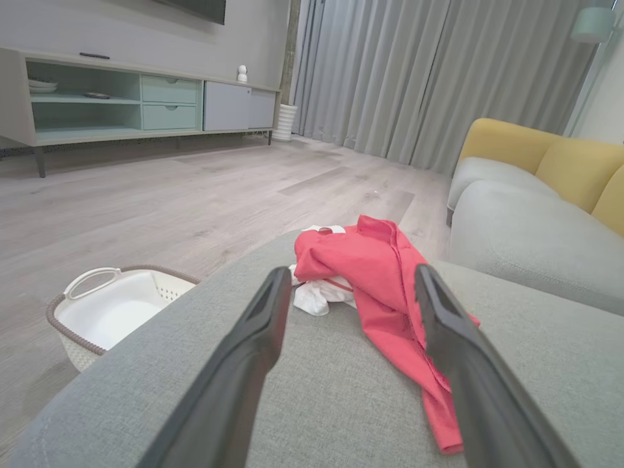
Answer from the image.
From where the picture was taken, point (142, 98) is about 184cm away.
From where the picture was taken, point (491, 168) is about 197cm away.
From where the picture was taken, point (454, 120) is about 341cm away.
